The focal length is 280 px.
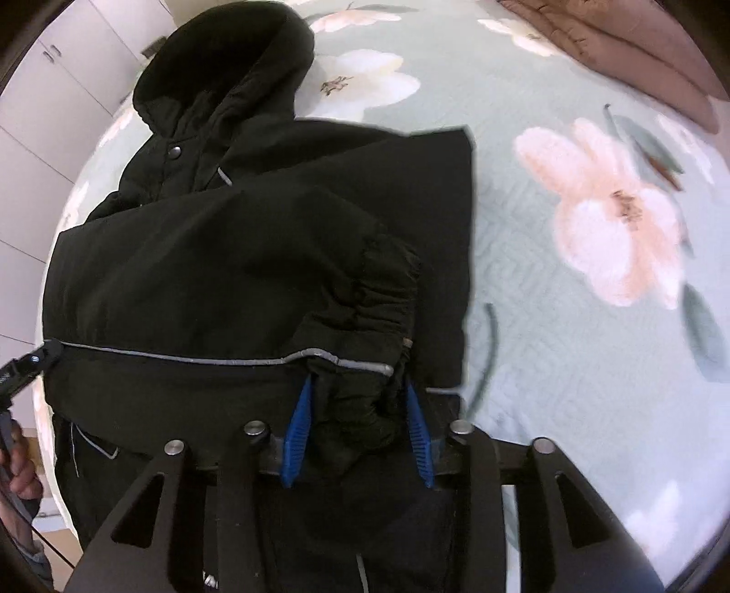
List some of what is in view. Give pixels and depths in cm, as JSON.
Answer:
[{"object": "gathered sleeve cuff", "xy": [379, 292], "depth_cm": 13.0}, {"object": "jacket", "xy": [205, 273], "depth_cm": 13.9}, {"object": "pale green bedspread", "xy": [570, 365], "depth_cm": 14.6}]

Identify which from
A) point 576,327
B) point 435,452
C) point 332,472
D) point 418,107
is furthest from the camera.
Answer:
point 418,107

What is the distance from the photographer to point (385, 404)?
0.121 metres

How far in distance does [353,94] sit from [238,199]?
20.2 cm

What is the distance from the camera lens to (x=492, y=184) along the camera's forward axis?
0.616ft

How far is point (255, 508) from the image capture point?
4.7 centimetres

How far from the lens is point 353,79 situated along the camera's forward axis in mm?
249

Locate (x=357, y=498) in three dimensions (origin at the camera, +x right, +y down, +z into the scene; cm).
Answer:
(-0.4, 10.1, 11.9)

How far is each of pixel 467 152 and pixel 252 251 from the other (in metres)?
0.140

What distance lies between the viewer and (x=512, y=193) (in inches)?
7.21

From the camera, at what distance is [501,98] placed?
0.698 feet

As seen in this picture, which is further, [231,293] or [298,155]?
[298,155]

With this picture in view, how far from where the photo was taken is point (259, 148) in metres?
0.184

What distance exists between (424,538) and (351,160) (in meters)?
0.217

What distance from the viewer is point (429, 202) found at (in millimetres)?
143

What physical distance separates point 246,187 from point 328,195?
5.4cm

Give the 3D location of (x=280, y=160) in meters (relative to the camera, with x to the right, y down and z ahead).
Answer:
(-0.063, -0.107, 0.184)

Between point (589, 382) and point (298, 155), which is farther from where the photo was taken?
point (298, 155)
